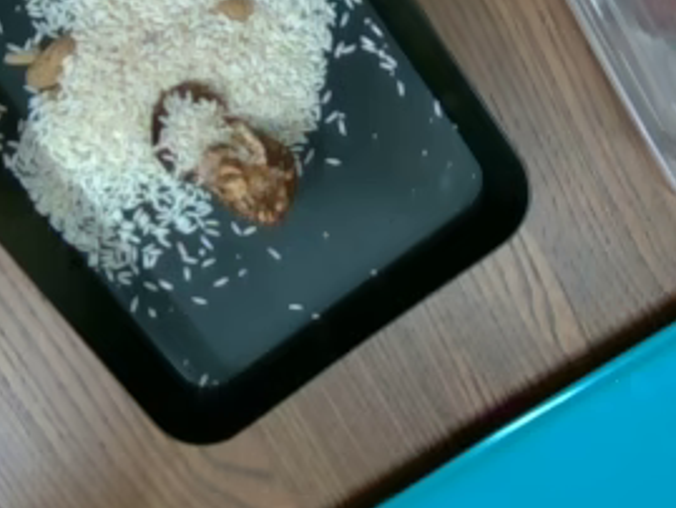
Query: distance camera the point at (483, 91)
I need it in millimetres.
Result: About 358 mm
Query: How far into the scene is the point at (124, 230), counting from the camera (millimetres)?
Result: About 359 mm
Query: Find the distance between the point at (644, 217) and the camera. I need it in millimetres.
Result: About 374 mm
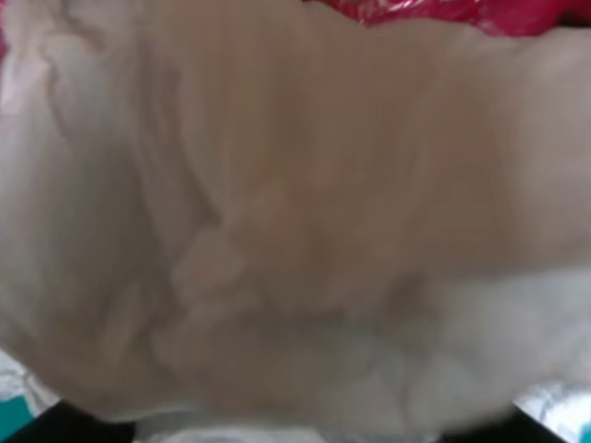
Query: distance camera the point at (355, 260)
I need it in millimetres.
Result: About 65 mm
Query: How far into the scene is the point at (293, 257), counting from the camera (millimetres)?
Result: About 65 mm
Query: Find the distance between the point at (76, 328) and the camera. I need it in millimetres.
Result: About 68 mm
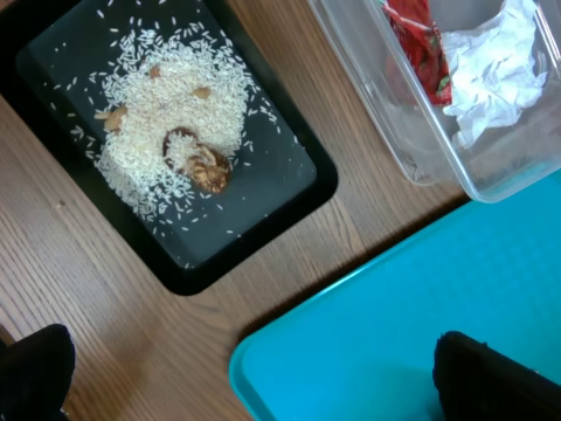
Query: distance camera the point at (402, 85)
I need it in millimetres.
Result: About 325 mm
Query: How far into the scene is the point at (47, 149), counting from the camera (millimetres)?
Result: About 313 mm
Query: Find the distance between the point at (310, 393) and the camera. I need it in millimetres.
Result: About 420 mm
